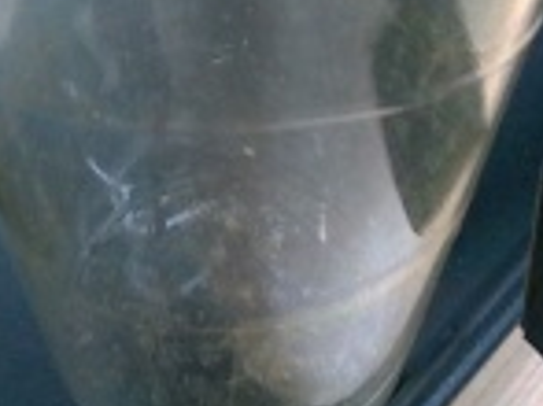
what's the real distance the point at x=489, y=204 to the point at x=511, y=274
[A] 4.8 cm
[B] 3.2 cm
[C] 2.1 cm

[C]

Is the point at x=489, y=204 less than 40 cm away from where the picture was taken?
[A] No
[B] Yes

[B]

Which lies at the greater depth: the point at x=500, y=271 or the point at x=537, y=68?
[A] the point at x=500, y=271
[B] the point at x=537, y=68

[B]

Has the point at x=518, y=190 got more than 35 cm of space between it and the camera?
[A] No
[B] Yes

[A]

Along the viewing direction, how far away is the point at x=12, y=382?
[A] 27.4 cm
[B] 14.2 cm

[B]

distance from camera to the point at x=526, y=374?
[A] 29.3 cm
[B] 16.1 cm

[B]

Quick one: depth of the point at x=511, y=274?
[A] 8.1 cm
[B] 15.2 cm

[B]

